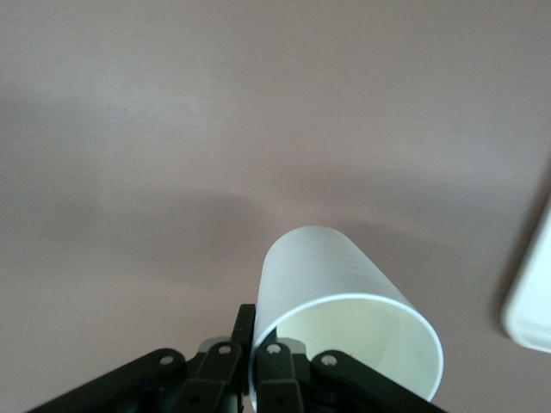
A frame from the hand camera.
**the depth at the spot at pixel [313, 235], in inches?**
7.3

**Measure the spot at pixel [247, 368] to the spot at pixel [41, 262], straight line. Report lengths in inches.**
10.1

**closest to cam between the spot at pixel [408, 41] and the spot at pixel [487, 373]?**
spot at pixel [408, 41]

